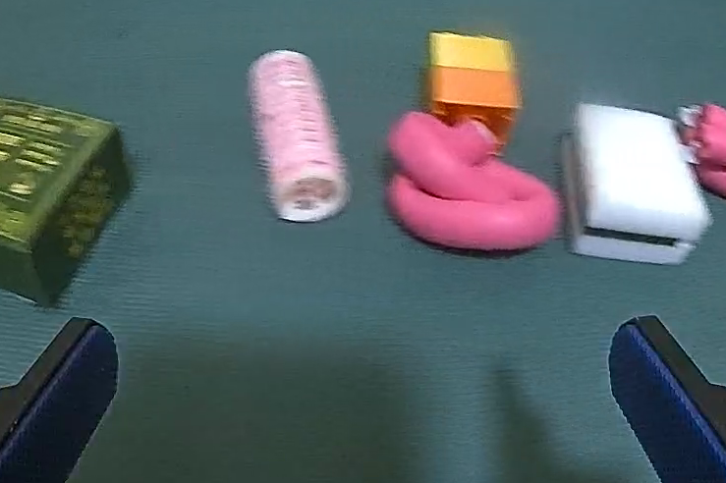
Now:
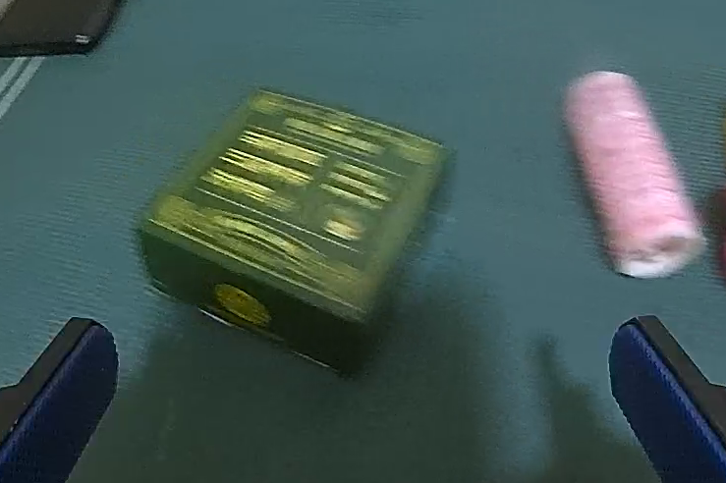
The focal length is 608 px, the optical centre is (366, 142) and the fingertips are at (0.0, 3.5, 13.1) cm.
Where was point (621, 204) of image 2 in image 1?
[274, 158]
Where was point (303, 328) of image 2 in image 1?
out of view
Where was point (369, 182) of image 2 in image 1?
[48, 153]
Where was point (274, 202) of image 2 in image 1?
out of view
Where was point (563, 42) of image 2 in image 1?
[266, 34]
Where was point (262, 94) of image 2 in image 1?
out of view
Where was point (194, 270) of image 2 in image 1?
out of view
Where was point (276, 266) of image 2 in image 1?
out of view
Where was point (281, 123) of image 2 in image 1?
[0, 119]
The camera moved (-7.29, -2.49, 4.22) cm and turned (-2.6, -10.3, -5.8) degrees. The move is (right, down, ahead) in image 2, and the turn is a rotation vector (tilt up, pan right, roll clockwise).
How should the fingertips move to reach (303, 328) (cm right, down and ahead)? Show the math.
Match in image 1: out of view, so can't triangulate
Depth by eye ≈ 14.3 cm
Right of the camera ≈ -1.6 cm
Down from the camera ≈ 4.5 cm
From the fingertips = (right, down, depth) - fingertips = (-1.6, 4.5, 14.3) - (0.0, 3.5, 13.1) = (-1.6, 1.0, 1.2) cm
Is that point where the fingertips would close? maybe
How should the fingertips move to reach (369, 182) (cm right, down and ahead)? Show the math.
Match in image 1: (48, 153)
Lens distortion: too large to triangulate
Depth by eye ≈ 16.0 cm
Right of the camera = (x - centre x) × depth / focal length = (369 - 366) × 16.0 / 608 = 0.1 cm
Down from the camera = (y - centre y) × depth / focal length = (182 - 142) × 16.0 / 608 = 1.1 cm
From the fingertips = (right, down, depth) - fingertips = (0.1, 1.1, 16.0) - (0.0, 3.5, 13.1) = (0.1, -2.4, 2.9) cm
Is that point where the fingertips would close? no
